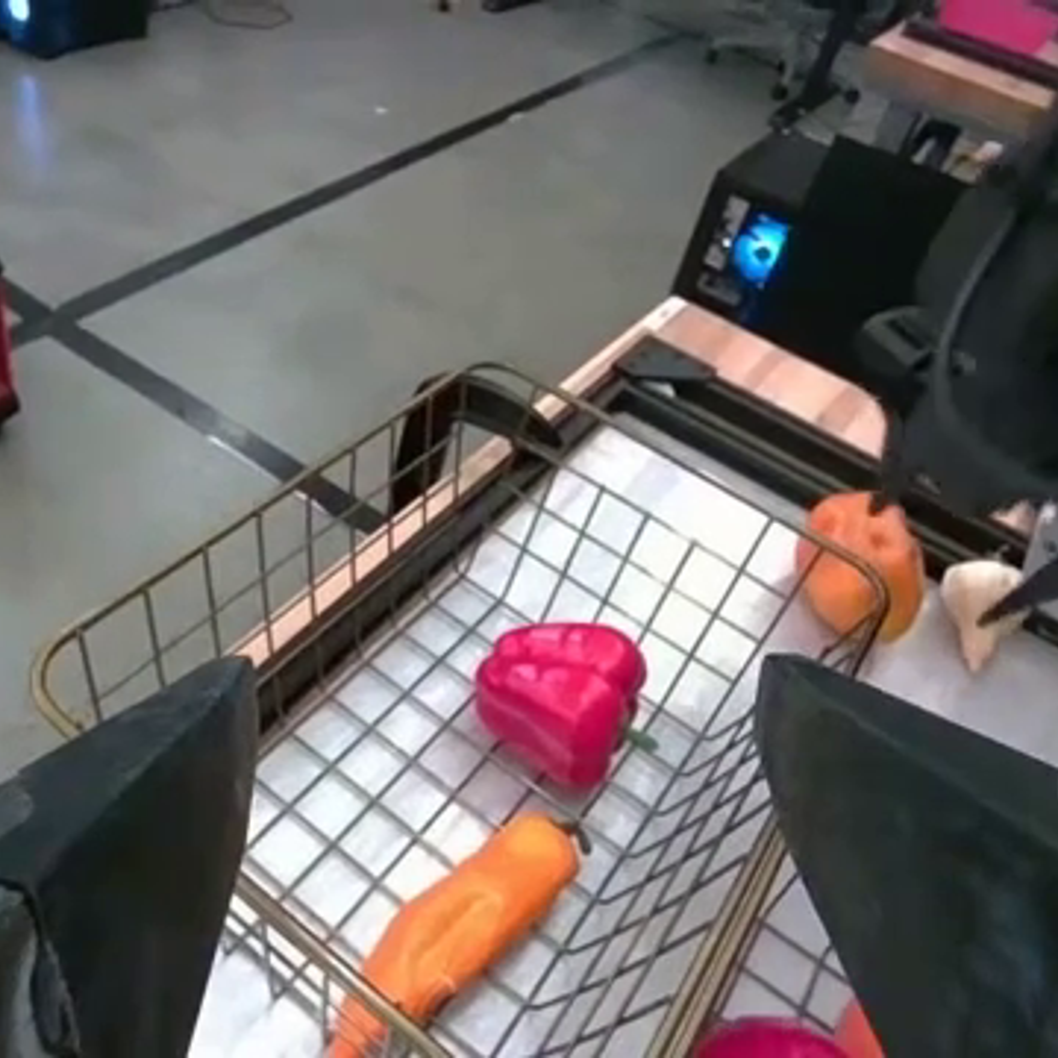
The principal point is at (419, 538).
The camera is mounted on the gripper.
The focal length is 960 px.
Operator: Where would the carrot be in the camera's coordinate system (x right, y down, z forward)? Give x, y, z in inches.
Robot: (0.8, 5.4, 14.1)
Operator: Suppose the camera sits at the origin with axes x right, y down, z forward. Where, in inches, is the red pepper?
Robot: (2.5, 2.8, 16.6)
